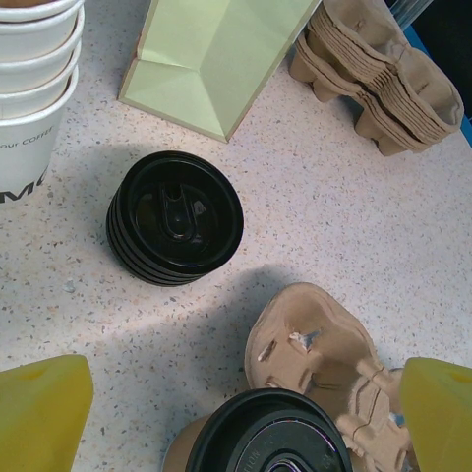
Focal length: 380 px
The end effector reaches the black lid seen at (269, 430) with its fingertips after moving 1.2 cm right, 8.7 cm down and 4.8 cm forward.
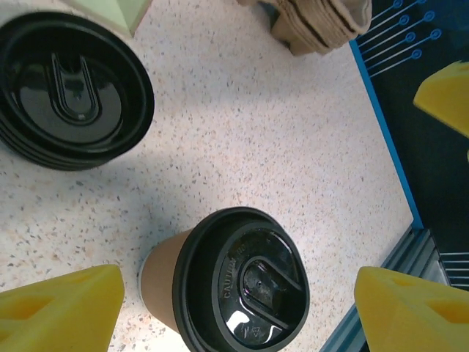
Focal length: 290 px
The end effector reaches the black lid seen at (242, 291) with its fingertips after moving 0.2 cm right, 4.6 cm down and 3.6 cm forward.
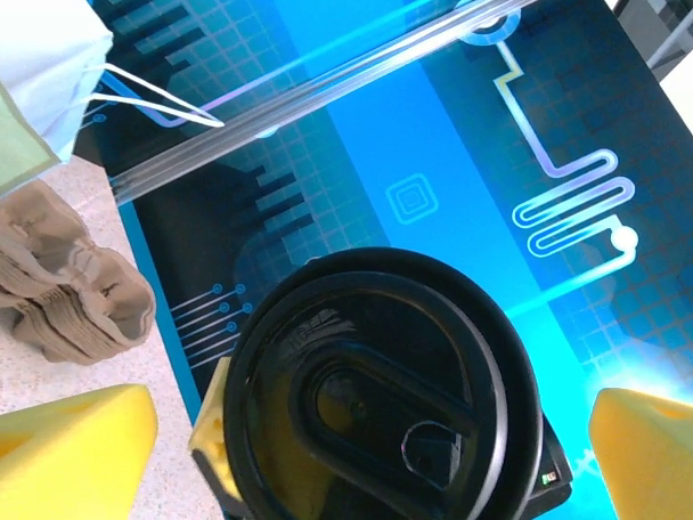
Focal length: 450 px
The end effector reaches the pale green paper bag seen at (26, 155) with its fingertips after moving 17.1 cm left, 1.4 cm up and 14.3 cm forward.
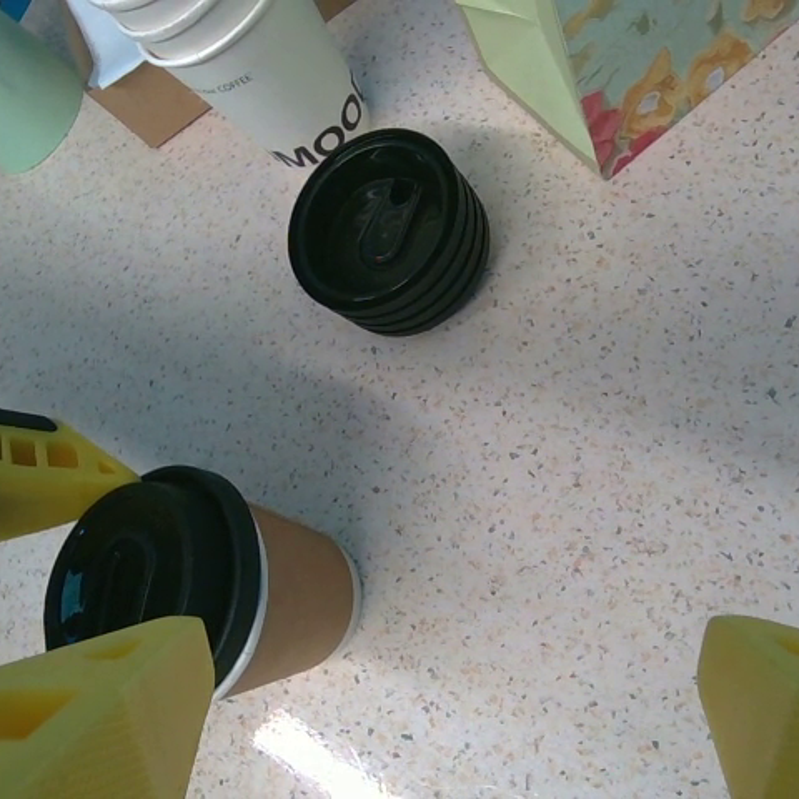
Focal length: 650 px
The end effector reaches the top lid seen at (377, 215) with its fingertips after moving 3.5 cm left, 1.5 cm up and 25.5 cm forward.
